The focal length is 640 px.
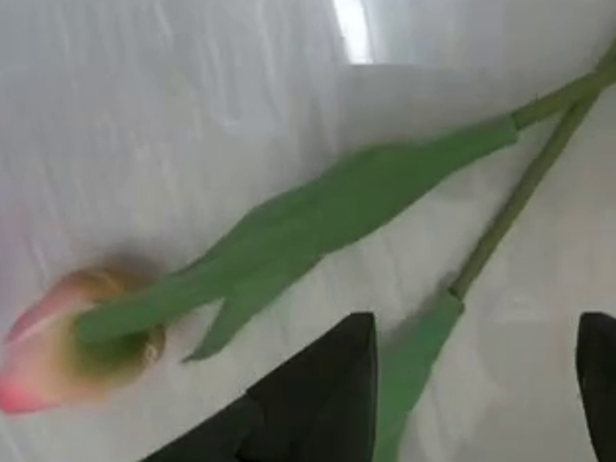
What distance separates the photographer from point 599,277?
0.486 ft

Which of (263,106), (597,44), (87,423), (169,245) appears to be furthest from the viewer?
(87,423)

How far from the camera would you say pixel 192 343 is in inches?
7.31

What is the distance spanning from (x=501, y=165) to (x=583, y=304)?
1.64 inches

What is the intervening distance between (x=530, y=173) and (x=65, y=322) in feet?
0.38

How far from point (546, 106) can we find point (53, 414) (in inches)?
6.97

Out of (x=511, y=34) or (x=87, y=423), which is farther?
(x=87, y=423)

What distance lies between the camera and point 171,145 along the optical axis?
0.573 ft

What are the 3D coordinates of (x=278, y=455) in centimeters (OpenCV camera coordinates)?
(-0.3, 2.1, 6.2)

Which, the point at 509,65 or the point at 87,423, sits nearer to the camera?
the point at 509,65

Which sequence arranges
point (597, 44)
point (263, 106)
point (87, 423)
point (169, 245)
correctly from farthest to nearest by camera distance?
point (87, 423), point (169, 245), point (263, 106), point (597, 44)

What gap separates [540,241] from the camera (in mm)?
150

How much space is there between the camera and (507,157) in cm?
14.7

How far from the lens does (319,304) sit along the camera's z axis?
0.17 metres

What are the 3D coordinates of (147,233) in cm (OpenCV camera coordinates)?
(-4.3, 0.1, 18.5)

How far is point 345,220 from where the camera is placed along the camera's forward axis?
6.36 inches

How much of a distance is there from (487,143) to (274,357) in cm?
8.2

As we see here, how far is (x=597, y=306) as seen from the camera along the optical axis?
0.15 m

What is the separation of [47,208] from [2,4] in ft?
0.18

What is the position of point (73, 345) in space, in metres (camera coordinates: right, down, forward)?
(-0.054, 0.027, 0.160)

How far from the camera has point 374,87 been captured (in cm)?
15.2

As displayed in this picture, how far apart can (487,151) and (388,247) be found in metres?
0.04

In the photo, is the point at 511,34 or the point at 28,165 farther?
the point at 28,165
